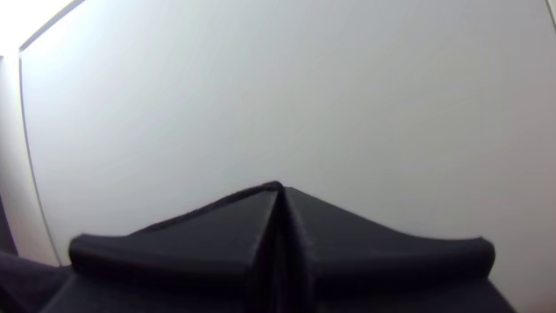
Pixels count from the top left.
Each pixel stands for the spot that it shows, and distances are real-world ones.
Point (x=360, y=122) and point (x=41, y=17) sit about 1.26 m from each other.
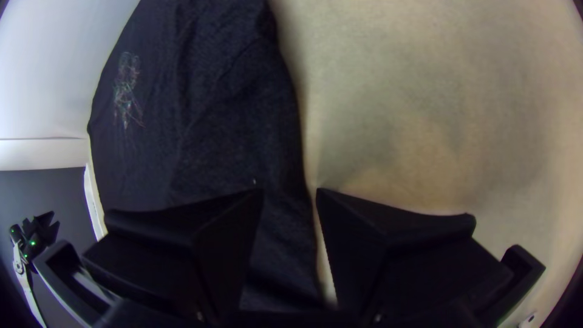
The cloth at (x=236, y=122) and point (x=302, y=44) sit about 0.06 m from each other.
